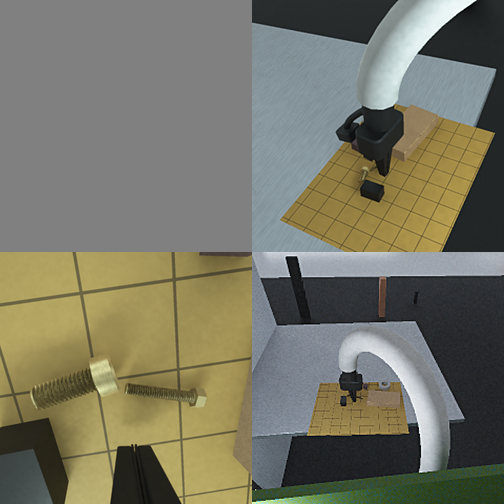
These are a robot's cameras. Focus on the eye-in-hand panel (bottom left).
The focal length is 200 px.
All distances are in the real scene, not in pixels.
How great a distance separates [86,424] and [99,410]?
0.011m

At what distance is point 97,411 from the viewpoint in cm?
10.9

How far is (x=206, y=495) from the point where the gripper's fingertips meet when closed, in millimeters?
67

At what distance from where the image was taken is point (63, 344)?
96 millimetres

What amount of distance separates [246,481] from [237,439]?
0.036 meters

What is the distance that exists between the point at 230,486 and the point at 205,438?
0.139 feet

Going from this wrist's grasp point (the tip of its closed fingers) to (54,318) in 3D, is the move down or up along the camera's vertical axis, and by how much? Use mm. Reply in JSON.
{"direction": "up", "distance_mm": 67}

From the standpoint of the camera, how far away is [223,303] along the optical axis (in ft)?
0.329

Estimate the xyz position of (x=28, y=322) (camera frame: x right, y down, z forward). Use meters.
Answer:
(-0.045, -0.025, 0.091)

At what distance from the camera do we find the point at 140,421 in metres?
0.113

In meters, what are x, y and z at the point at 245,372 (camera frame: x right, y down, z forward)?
(0.063, -0.003, 0.112)

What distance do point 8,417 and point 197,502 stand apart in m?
0.128

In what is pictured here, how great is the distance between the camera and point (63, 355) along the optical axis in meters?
0.098

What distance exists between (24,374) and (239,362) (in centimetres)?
10.9

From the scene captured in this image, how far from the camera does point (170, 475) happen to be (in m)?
0.127

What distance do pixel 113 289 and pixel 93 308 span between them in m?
0.012

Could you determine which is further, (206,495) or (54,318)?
(206,495)

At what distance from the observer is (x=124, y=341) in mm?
99

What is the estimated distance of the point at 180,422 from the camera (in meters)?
0.117

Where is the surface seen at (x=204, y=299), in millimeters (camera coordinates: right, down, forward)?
(37, -37, 99)

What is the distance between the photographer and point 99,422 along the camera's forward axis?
4.35 inches
